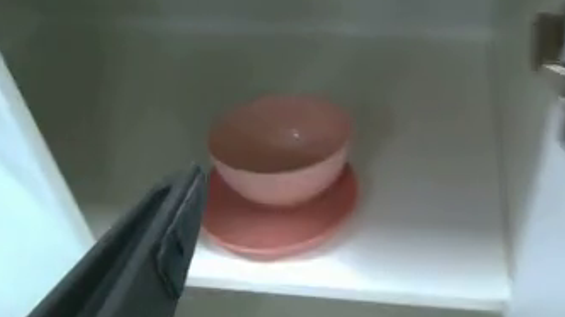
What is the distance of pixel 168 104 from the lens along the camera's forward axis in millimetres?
715

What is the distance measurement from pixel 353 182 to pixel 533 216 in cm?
20.3

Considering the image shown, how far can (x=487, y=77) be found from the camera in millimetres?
668

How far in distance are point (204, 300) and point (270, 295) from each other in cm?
9.6

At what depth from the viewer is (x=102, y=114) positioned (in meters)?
0.72

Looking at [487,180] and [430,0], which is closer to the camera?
[487,180]

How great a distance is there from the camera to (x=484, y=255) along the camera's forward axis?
479 millimetres

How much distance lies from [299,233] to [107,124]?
0.31 meters

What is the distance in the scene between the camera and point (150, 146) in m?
0.66

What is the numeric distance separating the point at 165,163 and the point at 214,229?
12.9 cm

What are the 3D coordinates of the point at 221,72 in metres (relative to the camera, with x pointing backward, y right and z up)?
(-0.748, -0.075, 0.110)

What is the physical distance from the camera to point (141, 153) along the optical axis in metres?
0.66

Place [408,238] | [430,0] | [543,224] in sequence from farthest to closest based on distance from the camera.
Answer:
1. [430,0]
2. [408,238]
3. [543,224]

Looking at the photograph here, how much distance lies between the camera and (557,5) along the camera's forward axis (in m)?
0.33

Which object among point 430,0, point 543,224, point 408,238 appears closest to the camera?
point 543,224

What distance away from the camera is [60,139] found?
0.70 meters

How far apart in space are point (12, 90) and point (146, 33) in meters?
0.43

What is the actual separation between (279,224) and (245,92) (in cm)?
23.8

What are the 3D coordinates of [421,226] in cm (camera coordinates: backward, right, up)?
(-51.6, 13.4, -6.6)

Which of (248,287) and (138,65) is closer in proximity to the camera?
(248,287)

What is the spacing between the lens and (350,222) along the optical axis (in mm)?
536

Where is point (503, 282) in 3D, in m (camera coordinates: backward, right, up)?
(-0.456, 0.193, -0.110)

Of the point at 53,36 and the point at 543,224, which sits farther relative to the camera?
the point at 53,36
